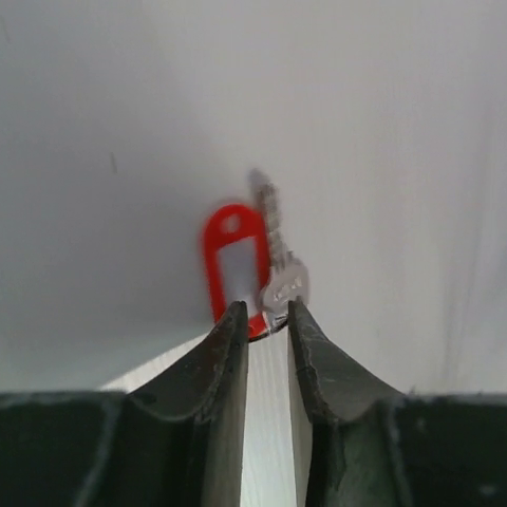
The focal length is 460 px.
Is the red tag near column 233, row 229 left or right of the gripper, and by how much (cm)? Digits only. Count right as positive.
-1.0
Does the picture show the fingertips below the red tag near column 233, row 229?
yes
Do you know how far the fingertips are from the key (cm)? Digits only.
1.7
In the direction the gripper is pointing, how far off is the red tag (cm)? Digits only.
1.7
